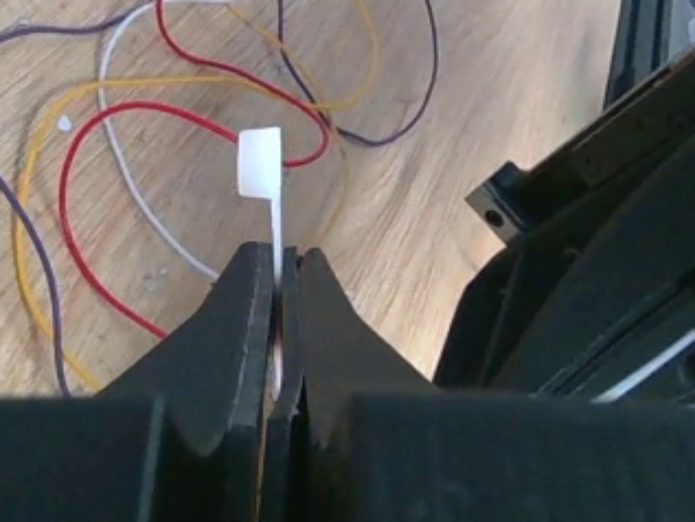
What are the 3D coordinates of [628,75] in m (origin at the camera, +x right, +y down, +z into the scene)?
(0.186, -0.124, 0.577)

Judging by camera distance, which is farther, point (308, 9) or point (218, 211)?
point (308, 9)

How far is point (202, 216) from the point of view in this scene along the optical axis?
0.282m

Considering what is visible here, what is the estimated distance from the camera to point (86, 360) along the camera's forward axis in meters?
0.236

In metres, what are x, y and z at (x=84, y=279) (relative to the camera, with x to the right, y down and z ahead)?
(-0.076, 0.005, 0.243)

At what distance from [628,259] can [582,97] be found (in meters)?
0.360

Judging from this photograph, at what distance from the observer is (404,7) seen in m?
0.414

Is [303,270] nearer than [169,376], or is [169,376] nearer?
[169,376]

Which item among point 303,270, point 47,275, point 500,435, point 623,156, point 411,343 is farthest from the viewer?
point 411,343

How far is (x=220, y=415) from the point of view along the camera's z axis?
7.5 cm

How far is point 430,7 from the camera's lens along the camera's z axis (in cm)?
43.1

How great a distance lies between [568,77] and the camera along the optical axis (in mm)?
524

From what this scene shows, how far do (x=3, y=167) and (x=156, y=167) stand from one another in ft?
0.175

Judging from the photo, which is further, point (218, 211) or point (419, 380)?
point (218, 211)

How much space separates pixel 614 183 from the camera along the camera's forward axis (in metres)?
0.207

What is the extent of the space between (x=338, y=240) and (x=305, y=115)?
52 millimetres

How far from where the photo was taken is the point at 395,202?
35.9 centimetres

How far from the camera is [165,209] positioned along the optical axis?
271 mm

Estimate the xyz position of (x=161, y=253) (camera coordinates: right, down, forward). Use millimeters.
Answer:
(-58, -3, 265)

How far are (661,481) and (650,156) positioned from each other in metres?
0.177

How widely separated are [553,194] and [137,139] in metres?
0.130

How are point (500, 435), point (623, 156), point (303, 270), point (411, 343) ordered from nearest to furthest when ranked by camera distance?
point (500, 435) < point (303, 270) < point (623, 156) < point (411, 343)

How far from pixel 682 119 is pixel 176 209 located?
0.506 feet
